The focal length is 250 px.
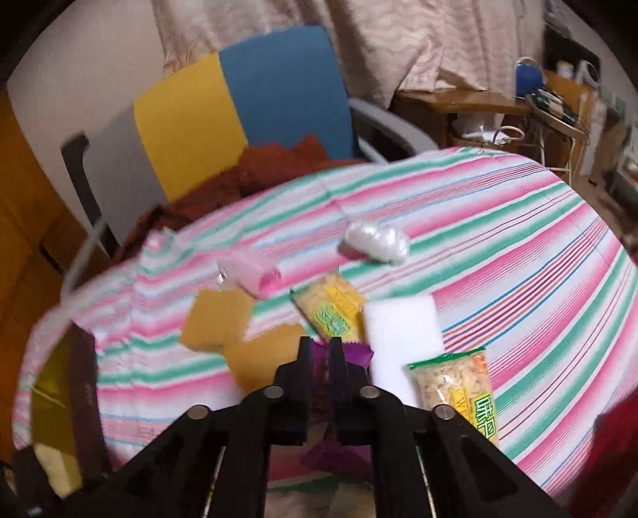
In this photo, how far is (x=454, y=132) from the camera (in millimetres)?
670

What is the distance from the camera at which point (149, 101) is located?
1.812 feet

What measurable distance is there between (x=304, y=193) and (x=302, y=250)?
0.105 metres

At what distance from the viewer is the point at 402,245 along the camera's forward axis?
0.774 ft

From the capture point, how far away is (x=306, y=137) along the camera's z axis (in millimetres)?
608

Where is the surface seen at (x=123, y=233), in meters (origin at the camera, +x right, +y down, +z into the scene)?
(-0.876, -0.206, 0.834)

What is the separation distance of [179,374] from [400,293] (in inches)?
9.57

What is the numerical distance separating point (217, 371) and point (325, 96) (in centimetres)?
84.6

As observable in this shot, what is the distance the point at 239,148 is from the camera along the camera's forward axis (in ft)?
2.377

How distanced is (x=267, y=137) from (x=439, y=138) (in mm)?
579

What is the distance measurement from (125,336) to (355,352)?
0.317 meters

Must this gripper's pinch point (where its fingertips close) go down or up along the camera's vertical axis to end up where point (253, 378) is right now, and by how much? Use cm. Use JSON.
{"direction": "down", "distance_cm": 4.0}

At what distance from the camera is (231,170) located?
67.9 cm

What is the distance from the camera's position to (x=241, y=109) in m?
0.643

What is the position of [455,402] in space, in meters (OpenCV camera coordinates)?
(0.086, 0.078, 0.122)

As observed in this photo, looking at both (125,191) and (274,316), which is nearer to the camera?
(274,316)

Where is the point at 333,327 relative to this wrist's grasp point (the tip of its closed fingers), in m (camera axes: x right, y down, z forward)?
(0.012, 0.004, 0.071)

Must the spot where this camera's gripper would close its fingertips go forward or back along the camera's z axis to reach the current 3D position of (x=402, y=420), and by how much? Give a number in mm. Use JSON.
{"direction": "back", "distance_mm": 66}

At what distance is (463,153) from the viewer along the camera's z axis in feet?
1.124

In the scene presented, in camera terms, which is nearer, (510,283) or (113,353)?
(510,283)

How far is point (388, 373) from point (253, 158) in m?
0.409

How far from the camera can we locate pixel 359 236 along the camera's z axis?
238 millimetres

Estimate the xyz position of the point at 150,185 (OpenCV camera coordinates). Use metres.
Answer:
(-0.646, -0.360, 0.737)

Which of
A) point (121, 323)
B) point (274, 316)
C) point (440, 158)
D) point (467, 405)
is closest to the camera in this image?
point (467, 405)

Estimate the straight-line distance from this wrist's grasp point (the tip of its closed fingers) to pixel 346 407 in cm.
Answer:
5.4

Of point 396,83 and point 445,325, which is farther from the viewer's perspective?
point 396,83

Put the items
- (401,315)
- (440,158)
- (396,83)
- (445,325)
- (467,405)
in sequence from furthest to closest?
1. (396,83)
2. (440,158)
3. (445,325)
4. (401,315)
5. (467,405)
